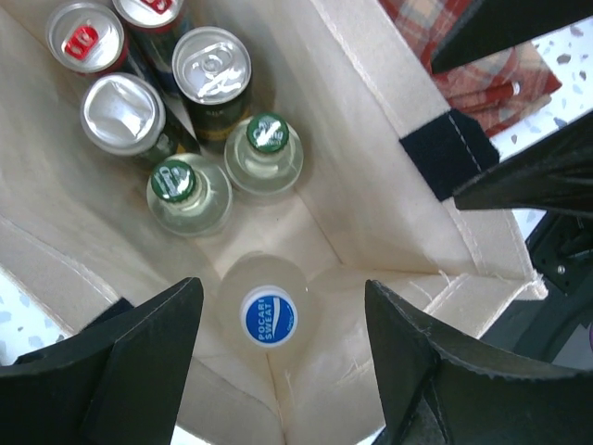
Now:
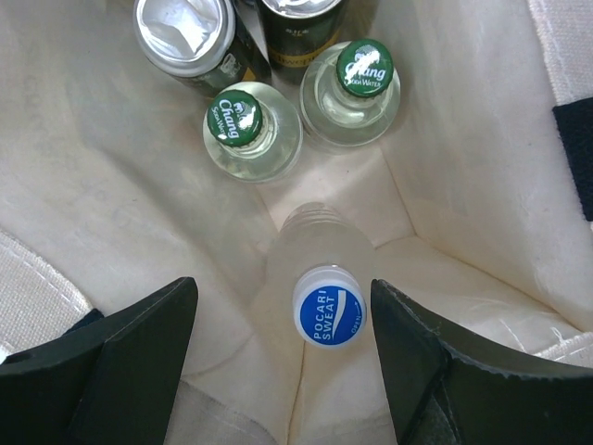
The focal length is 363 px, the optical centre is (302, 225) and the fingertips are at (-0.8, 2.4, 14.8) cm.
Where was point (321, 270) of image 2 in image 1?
[258, 288]
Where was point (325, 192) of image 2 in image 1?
[261, 240]
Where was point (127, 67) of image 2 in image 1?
[83, 147]
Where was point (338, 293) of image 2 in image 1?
[273, 300]
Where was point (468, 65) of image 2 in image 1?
[343, 123]
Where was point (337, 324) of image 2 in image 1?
[276, 325]
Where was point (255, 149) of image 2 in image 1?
[193, 204]
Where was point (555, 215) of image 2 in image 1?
[422, 206]
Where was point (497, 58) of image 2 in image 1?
[358, 117]
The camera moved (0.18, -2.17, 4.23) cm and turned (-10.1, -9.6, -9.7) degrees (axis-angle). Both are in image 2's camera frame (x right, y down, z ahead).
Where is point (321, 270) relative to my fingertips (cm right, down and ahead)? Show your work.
In image 1: (258, 288)
Lens distortion: small
Corrected for the turn = (258, 288) rotated by (10.1, 9.6, 9.7) degrees = (315, 220)
Shift in y = 220 − 270 = -50 px
Pixels from centre = 220 − 225 = -5 px
Depth = (focal length × move down − pixels from centre × move ahead) ÷ shift = (363 × (-2.17) − (-5) × 4.23) ÷ (-50) = (-787.71 − (-21.15)) ÷ (-50) = -766.56 ÷ (-50) = 15.3 cm
Right of the camera = (x − centre x) × depth ÷ focal length = (321 − 302) × 15.3 ÷ 363 = 0.8 cm
Down from the camera = (y − centre y) × depth ÷ focal length = (270 − 225) × 15.3 ÷ 363 = 1.9 cm
Offset = (right, down, depth) − fingertips = (0.8, 1.9, 15.3) − (-0.8, 2.4, 14.8) = (1.6, -0.5, 0.5) cm
Between the fingers? maybe
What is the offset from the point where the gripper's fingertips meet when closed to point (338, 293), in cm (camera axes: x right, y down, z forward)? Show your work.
In image 1: (273, 300)
Lens distortion: small
Corrected for the turn = (273, 300) rotated by (10.1, 9.6, 9.7) degrees = (327, 234)
Shift in y = 234 − 293 = -59 px
Pixels from centre = 234 − 225 = 9 px
Depth = (focal length × move down − pixels from centre × move ahead) ÷ shift = (363 × (-2.17) − 9 × 4.23) ÷ (-59) = (-787.71 − 38.07) ÷ (-59) = -825.78 ÷ (-59) = 14.0 cm
Right of the camera = (x − centre x) × depth ÷ focal length = (338 − 302) × 14.0 ÷ 363 = 1.4 cm
Down from the camera = (y − centre y) × depth ÷ focal length = (293 − 225) × 14.0 ÷ 363 = 2.6 cm
Offset = (right, down, depth) − fingertips = (1.4, 2.6, 14.0) − (-0.8, 2.4, 14.8) = (2.2, 0.2, -0.8) cm
Between the fingers? maybe
